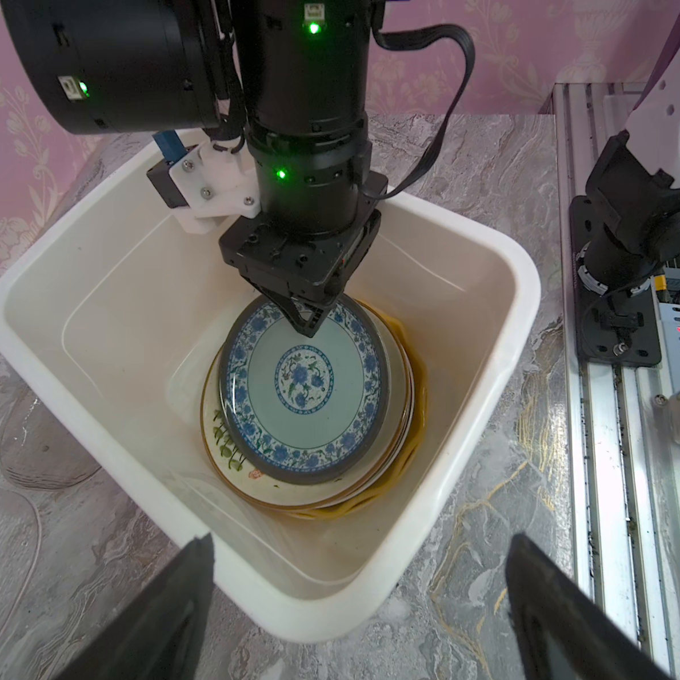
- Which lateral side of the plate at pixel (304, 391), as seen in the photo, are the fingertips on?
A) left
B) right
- B)
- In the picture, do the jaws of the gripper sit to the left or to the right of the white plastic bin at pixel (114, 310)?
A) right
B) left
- A)
